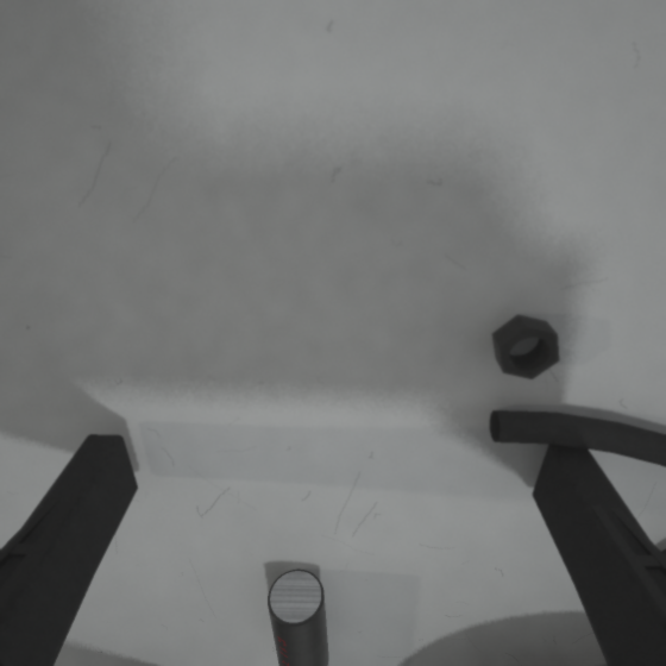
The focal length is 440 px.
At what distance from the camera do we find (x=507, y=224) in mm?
70

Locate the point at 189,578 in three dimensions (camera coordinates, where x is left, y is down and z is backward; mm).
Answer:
(39, 68, -121)

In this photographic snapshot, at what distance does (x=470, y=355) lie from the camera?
0.271 feet

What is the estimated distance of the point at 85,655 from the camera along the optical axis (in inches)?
5.68

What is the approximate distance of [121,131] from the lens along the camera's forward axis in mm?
66

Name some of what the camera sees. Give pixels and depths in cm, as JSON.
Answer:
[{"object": "nut", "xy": [531, 358], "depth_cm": 8.0}, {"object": "battery", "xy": [299, 619], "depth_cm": 10.5}]

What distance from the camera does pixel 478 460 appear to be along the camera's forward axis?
95 millimetres

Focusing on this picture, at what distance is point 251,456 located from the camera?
9.7 cm

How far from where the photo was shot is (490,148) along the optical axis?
6.5cm

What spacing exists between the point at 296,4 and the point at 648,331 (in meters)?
0.078

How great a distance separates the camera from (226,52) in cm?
6.0

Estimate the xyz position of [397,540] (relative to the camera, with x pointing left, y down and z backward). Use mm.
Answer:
(-16, 52, -110)
